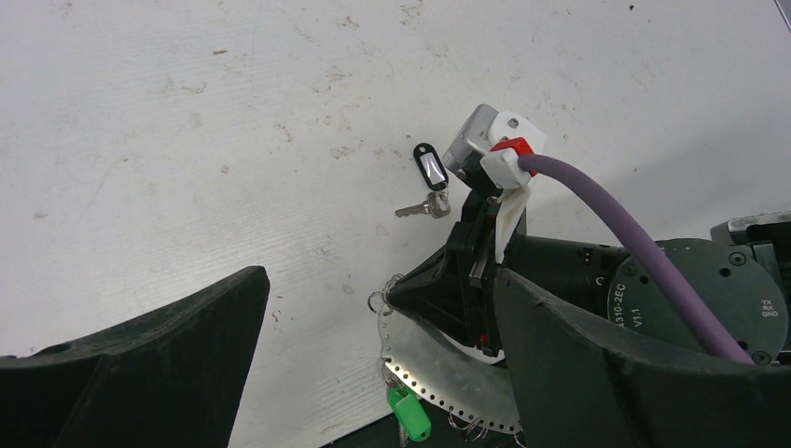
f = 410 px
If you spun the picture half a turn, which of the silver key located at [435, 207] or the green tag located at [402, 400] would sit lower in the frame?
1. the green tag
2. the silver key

2

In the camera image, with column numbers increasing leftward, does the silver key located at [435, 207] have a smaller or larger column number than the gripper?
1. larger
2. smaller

2

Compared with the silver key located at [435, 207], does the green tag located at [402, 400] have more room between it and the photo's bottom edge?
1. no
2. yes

1

